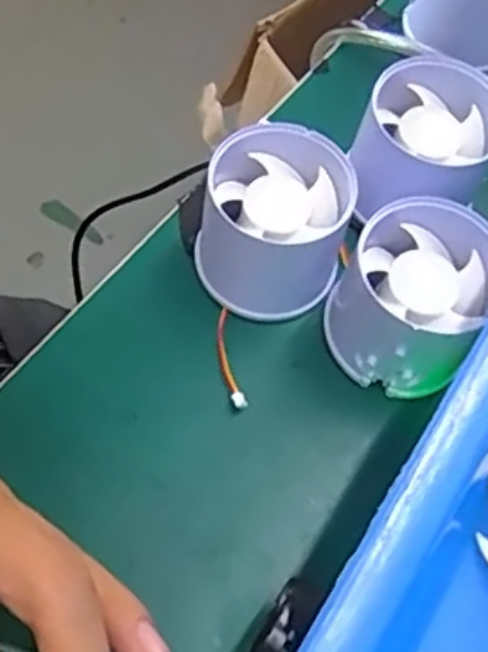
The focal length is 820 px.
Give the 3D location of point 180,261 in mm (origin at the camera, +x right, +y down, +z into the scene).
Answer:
(-25, -26, 323)

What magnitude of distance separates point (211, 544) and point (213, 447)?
1.31 inches

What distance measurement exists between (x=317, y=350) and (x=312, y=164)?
0.070 meters

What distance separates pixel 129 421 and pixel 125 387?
0.50 inches

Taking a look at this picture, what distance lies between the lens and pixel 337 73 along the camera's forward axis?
0.373 metres

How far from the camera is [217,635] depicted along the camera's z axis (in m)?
0.265

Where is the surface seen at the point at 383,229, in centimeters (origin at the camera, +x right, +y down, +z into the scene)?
(5.0, -3.5, 29.3)

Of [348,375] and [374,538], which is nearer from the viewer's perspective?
[374,538]

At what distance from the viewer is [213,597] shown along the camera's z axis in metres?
0.269

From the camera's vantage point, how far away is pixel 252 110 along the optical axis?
83.7 cm

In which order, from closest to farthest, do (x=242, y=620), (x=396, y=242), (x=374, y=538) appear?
(x=374, y=538) → (x=242, y=620) → (x=396, y=242)

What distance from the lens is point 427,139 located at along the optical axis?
12.24 inches

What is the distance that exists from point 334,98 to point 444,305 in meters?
0.138

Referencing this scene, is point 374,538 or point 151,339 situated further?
point 151,339

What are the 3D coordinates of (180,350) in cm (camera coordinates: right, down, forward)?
(-2.3, 0.9, 30.5)

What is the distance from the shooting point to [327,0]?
40.22 inches

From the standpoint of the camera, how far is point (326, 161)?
292 mm

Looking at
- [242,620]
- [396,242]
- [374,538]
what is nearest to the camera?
[374,538]

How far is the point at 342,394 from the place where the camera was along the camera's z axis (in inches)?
12.03

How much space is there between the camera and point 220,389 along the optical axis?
30.1 centimetres

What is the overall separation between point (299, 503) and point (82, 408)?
81 mm
